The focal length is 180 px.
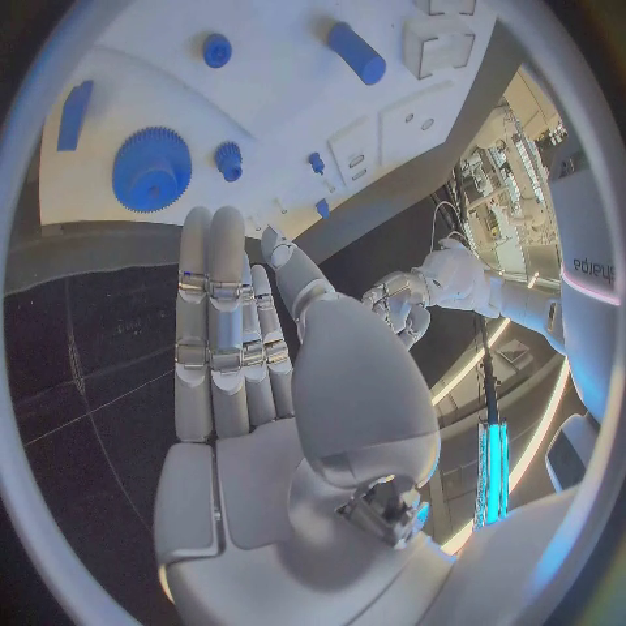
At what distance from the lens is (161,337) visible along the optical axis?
56.5 centimetres

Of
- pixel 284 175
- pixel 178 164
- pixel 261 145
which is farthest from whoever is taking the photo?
pixel 284 175

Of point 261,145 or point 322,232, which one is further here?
point 322,232

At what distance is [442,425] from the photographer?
2136 mm

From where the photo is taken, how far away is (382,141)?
0.173m

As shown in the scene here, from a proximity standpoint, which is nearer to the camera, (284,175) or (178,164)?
(178,164)

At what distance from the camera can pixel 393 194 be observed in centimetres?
39.2

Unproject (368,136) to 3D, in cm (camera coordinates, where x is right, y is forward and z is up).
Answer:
(7.4, 16.3, 17.0)

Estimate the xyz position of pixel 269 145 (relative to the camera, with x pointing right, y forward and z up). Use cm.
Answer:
(-3.5, 13.2, 12.4)

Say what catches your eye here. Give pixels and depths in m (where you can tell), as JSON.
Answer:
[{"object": "blue cylinder", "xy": [355, 54]}, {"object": "flat blue bar", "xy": [73, 114]}, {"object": "blue gear", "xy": [150, 168]}, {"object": "round blue peg", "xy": [218, 50]}, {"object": "small blue pinion", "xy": [228, 159], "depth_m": 0.111}]

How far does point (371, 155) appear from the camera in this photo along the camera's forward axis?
19.9cm

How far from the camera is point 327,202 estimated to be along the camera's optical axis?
0.974 feet

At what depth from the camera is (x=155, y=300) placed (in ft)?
1.869

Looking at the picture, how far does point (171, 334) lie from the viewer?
59.8 cm

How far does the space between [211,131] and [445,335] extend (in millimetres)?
1452

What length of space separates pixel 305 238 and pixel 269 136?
0.975 ft

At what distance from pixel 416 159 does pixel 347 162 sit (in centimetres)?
19.1

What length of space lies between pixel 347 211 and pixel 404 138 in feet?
0.685
